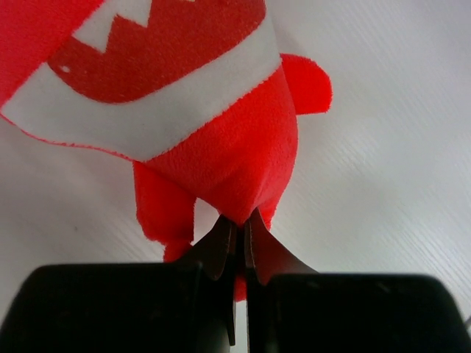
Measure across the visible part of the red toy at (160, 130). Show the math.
True size ≈ 10.8 cm
Edge pixels: (22, 130), (296, 130)
Apparent size = 296 − 22 = 274 px
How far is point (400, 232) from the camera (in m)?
0.24
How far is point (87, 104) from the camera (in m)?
0.09
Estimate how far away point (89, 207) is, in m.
0.19
